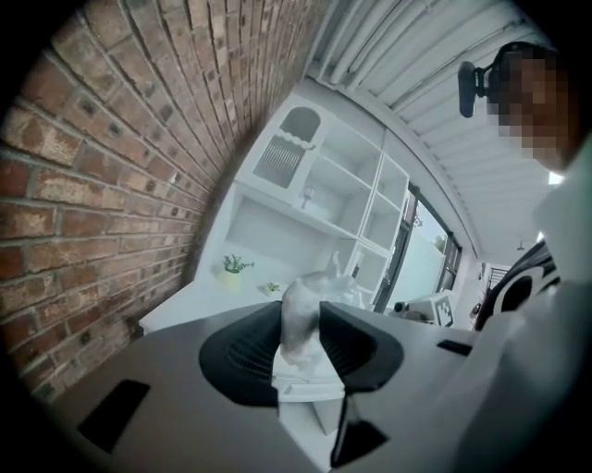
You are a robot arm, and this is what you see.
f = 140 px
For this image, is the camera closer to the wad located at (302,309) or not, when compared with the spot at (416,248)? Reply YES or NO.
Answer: YES
